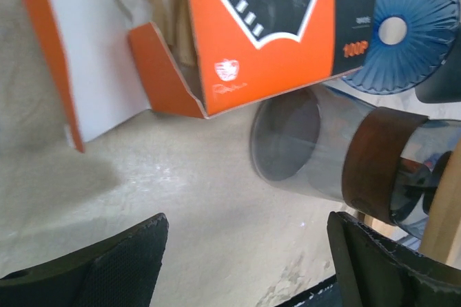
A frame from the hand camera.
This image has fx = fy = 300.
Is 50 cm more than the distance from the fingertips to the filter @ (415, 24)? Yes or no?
yes

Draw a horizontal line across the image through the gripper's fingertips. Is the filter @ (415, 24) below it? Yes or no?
no

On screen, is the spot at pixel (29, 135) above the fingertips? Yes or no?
yes

